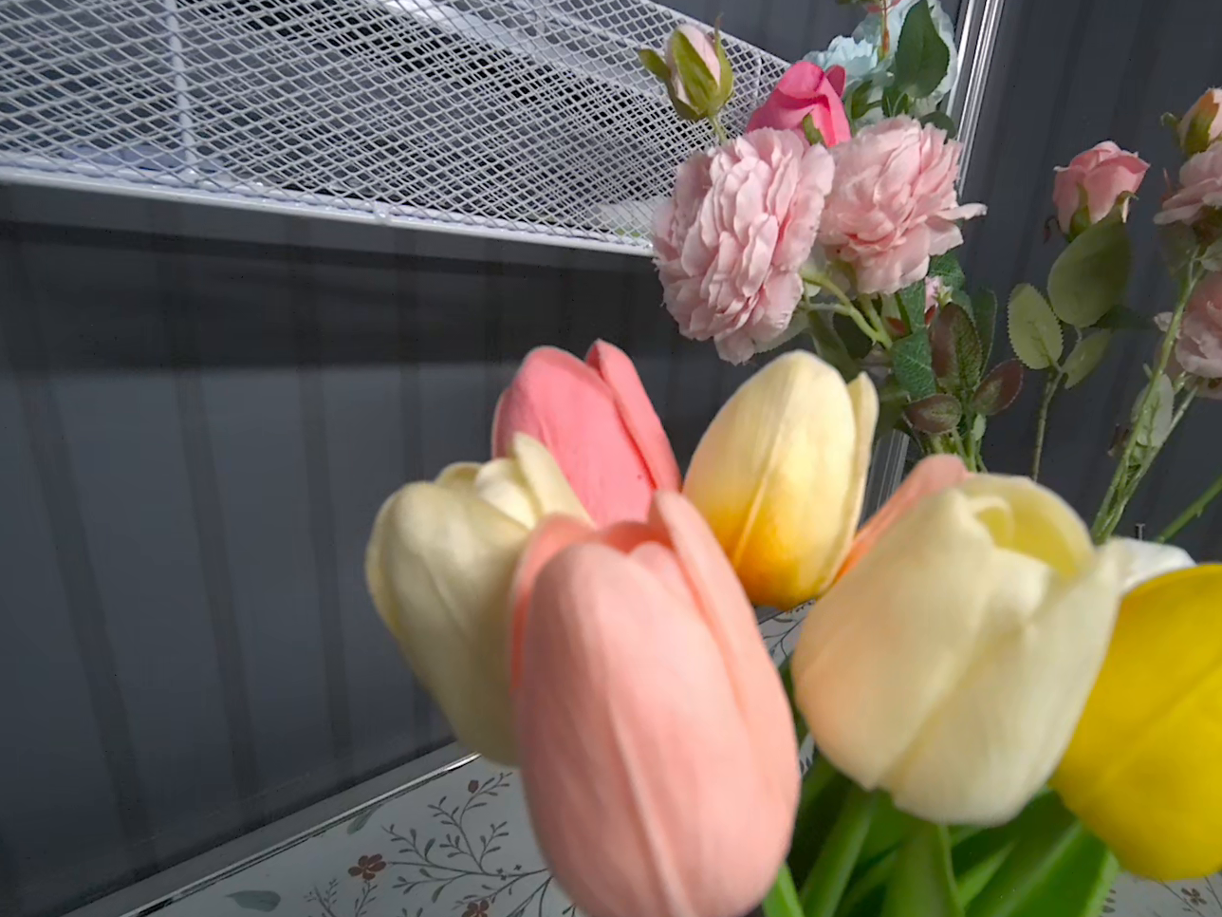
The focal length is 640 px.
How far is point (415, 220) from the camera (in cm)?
25.8
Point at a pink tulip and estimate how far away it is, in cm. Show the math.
Position in the image: (576, 403)
Edge pixels: (515, 375), (679, 482)
Apparent size = √((679 - 515)² + (482 - 375)²) = 196 px
Actual size ≈ 3.6 cm
Distance = focal length × actual size / apparent size = 640 × 3.6 / 196 = 11.8 cm
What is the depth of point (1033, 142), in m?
0.660
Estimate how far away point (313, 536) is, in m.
0.391
